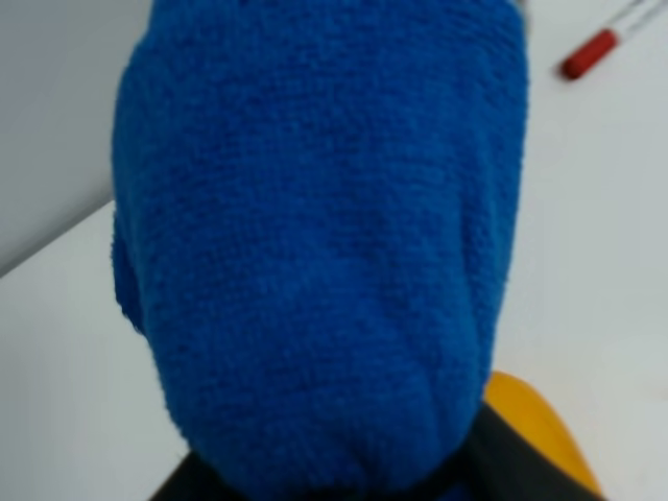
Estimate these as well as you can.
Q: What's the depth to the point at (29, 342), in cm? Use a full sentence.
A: The distance between the lens and the point at (29, 342) is 35.8 cm.
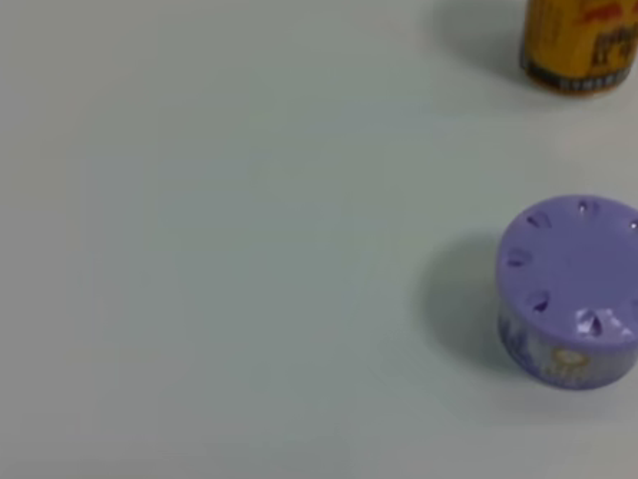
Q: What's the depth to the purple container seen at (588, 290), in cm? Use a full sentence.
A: The distance between the lens and the purple container seen at (588, 290) is 36.3 cm.
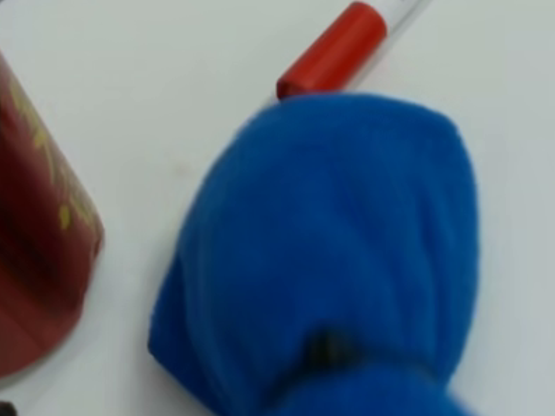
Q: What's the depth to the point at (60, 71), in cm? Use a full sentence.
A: The distance between the lens and the point at (60, 71) is 30.1 cm.
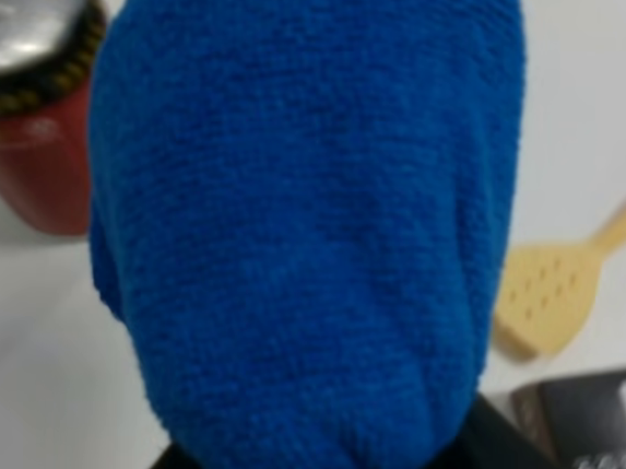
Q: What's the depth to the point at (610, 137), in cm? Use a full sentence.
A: The distance between the lens and the point at (610, 137) is 36.5 cm.
